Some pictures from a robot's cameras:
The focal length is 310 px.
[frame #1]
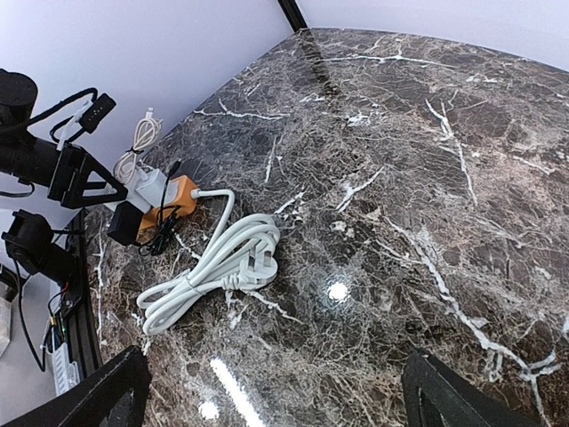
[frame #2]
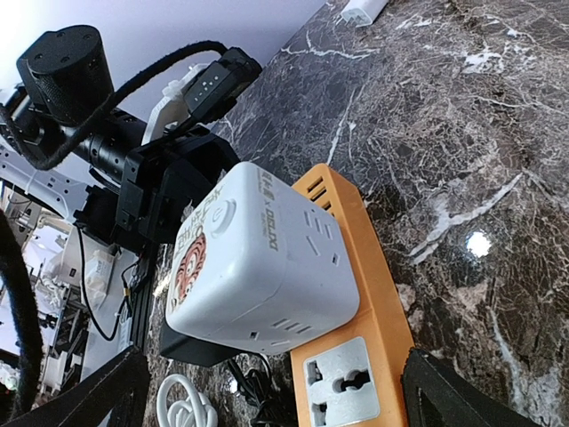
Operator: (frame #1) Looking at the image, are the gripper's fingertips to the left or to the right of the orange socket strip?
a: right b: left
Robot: a
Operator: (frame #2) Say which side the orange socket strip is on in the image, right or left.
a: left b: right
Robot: b
